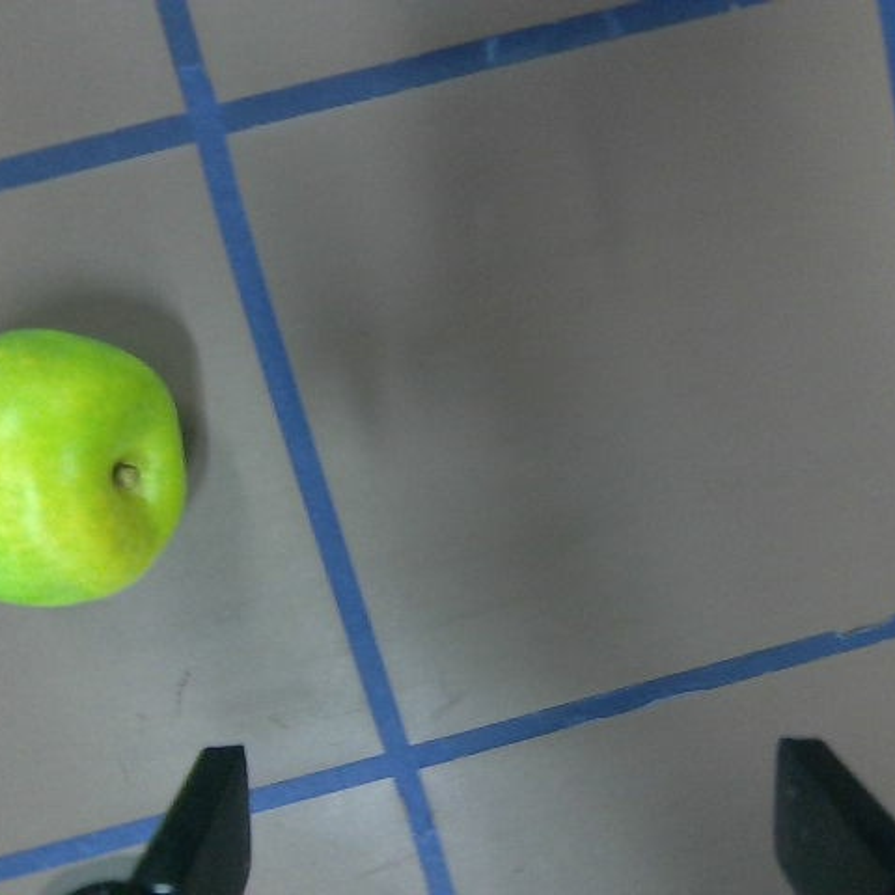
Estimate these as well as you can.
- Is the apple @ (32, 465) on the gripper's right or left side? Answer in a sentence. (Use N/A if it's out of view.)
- To reach the apple @ (32, 465), the hand has to go left.
